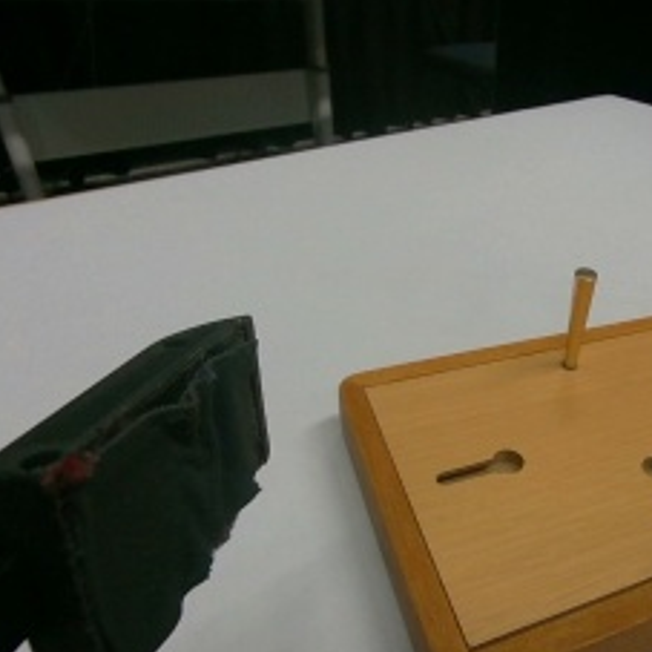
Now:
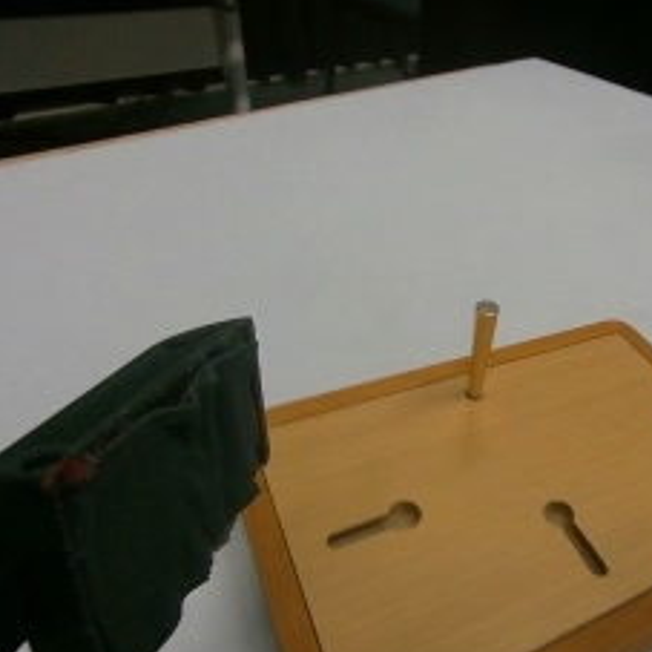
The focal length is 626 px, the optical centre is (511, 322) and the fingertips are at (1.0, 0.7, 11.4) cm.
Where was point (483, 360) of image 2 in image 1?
[578, 337]
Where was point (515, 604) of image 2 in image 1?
[618, 542]
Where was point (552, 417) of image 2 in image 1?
[646, 387]
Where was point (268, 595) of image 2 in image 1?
[383, 519]
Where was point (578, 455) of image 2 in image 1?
out of view
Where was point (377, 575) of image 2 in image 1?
[485, 509]
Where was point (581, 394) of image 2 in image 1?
out of view
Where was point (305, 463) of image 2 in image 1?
[413, 415]
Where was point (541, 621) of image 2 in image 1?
[644, 558]
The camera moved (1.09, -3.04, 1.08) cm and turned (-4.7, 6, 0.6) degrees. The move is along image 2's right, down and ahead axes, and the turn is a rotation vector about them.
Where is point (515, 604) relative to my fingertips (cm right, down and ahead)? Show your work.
Match in image 1: (618, 542)
Lens distortion: small
Without the rotation = (618, 542) rotated by (4.7, -6, -0.6) degrees = (552, 483)
Shift in y = 483 - 604 = -121 px
Pixels from centre = 483 - 322 = 161 px
Depth = (focal length * move down - pixels from centre * move ahead) / shift = (626 * (-3.04) - 161 * 1.08) / (-121) = (-1903.04 - 173.88) / (-121) = -2076.92 / (-121) = 17.2 cm
Right of the camera = (x - centre x) * depth / focal length = (515 - 511) * 17.2 / 626 = 0.1 cm
Down from the camera = (y - centre y) * depth / focal length = (604 - 322) * 17.2 / 626 = 7.7 cm
From the fingertips = (right, down, depth) - fingertips = (0.1, 7.7, 17.2) - (1.0, 0.7, 11.4) = (-0.9, 7.0, 5.8) cm
Between the fingers? no
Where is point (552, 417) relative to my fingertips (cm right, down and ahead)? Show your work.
Match in image 1: (646, 387)
Lens distortion: small
Without the rotation = (646, 387) rotated by (4.7, -6, -0.6) degrees = (579, 334)
Shift in y = 334 - 417 = -83 px
Pixels from centre = 334 - 322 = 12 px
Depth = (focal length * move down - pixels from centre * move ahead) / shift = (626 * (-3.04) - 12 * 1.08) / (-83) = (-1903.04 - 12.96) / (-83) = -1916 / (-83) = 23.1 cm
Right of the camera = (x - centre x) * depth / focal length = (552 - 511) * 23.1 / 626 = 1.5 cm
Down from the camera = (y - centre y) * depth / focal length = (417 - 322) * 23.1 / 626 = 3.5 cm
From the fingertips = (right, down, depth) - fingertips = (1.5, 3.5, 23.1) - (1.0, 0.7, 11.4) = (0.5, 2.8, 11.7) cm
Between the fingers? no
